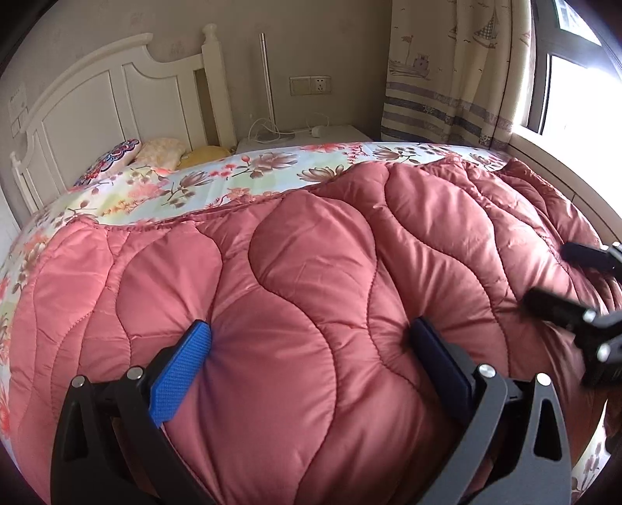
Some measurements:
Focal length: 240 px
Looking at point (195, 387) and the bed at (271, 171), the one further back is the bed at (271, 171).
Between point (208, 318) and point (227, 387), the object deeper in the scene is point (208, 318).
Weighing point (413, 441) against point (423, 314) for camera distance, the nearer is point (413, 441).
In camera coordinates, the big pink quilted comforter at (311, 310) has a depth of 10.7 centimeters.
